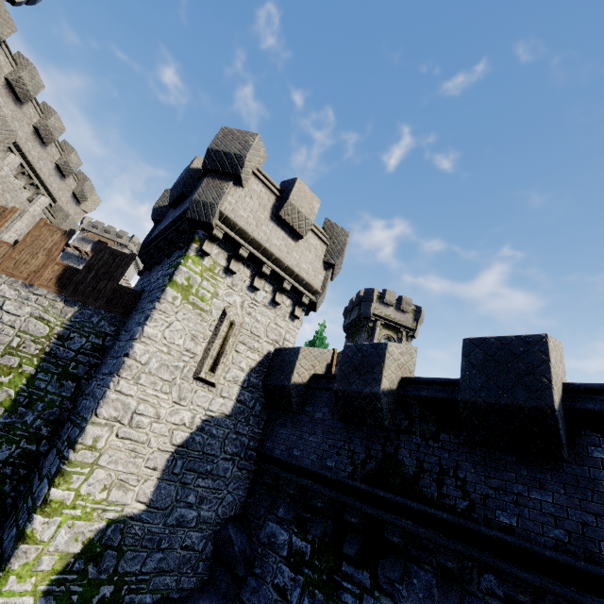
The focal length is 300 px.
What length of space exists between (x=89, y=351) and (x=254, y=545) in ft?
23.9

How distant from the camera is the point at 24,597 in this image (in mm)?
5617

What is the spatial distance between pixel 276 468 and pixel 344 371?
3.66 meters

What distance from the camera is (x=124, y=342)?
8.22 m

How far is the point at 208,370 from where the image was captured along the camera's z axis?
28.1 ft

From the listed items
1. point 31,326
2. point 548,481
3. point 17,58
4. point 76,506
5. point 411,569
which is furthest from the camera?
point 17,58

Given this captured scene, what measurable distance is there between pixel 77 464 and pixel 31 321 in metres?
4.98

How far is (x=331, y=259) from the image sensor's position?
1216 cm

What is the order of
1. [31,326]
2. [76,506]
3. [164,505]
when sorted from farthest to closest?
1. [31,326]
2. [164,505]
3. [76,506]

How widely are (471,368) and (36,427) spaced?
420 inches

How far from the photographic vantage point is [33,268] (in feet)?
31.0

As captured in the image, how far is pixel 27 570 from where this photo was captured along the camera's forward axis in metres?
5.70

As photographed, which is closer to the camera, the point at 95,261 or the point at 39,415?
the point at 39,415

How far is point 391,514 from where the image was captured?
6035 mm

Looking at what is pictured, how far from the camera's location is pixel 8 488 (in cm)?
743

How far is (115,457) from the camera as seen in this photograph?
689cm

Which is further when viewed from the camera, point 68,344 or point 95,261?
point 95,261

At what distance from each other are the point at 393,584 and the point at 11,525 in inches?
318

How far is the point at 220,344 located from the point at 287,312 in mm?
2986

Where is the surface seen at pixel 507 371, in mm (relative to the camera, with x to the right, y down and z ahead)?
(3515, 1188, 5172)

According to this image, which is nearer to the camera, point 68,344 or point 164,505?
point 164,505

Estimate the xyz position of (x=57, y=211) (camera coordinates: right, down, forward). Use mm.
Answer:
(-15142, -5572, 18672)

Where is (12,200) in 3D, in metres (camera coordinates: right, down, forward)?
(-15.15, -5.31, 15.82)
